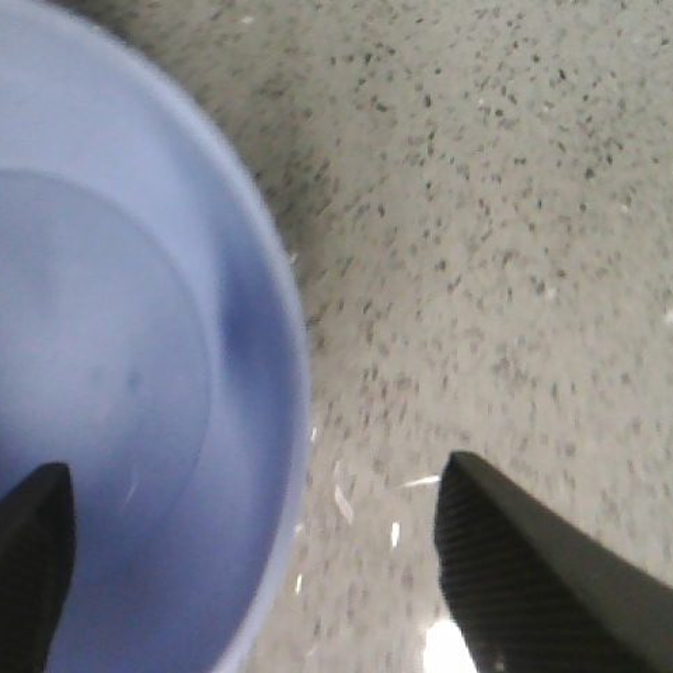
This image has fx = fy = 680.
Q1. In end-effector terms, how much left/right and up/down until the tool tip points at the light blue bowl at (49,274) in inches? Just the number. Use signs: + is right and down.
A1. (-2.1, -0.8)

Q2. Tell me whether the jaws would still fall short of the light blue bowl once pushed 1 in along their axis.
A2. Yes.

